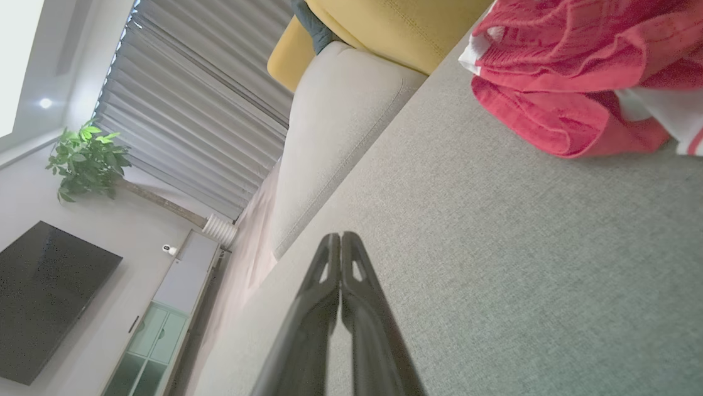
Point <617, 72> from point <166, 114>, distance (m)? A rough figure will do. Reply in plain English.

Straight line: 4.3 m.

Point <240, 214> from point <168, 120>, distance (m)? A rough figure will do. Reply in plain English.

Straight line: 1.5 m.

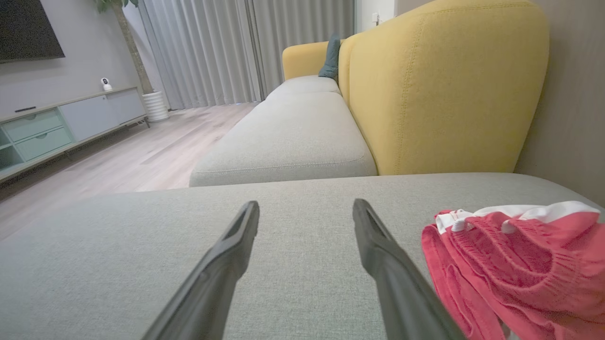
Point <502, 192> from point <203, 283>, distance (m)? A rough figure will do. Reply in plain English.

Straight line: 0.5 m.

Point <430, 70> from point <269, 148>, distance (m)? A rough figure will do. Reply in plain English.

Straight line: 0.4 m.

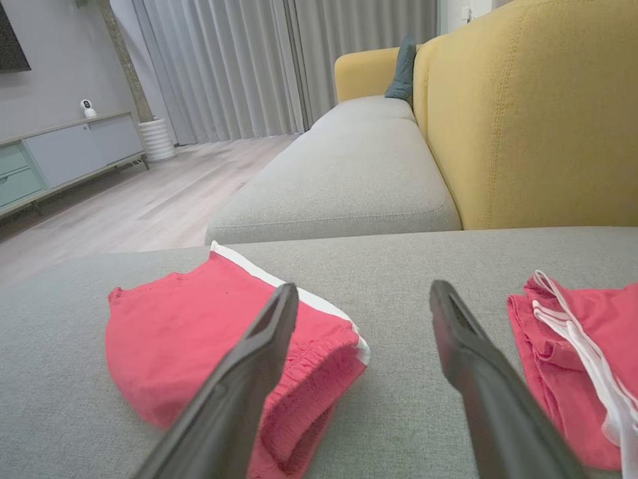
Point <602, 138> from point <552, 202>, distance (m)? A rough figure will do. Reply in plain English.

Straight line: 0.1 m.

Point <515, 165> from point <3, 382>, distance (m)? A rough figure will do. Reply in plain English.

Straight line: 0.7 m.

